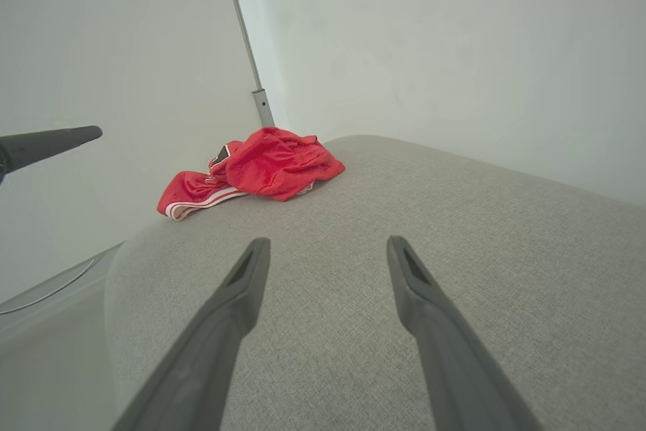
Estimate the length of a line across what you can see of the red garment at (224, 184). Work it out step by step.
Physical size ≈ 24.4 cm
Opposite edges: (160, 212), (321, 144)
Size in pixels = √((321 − 160)² + (212 − 144)²) = 175 px
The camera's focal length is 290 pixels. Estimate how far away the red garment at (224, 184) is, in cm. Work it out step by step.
Depth = focal length × physical size ÷ size in pixels = 290 × 24.4 ÷ 175 = 40.4 cm
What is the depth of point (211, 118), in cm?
95.0
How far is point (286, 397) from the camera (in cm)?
18.5
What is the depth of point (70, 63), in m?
0.703
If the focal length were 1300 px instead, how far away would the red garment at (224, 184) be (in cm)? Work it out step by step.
Depth = focal length × physical size ÷ size in pixels = 1300 × 24.4 ÷ 175 = 181.3 cm
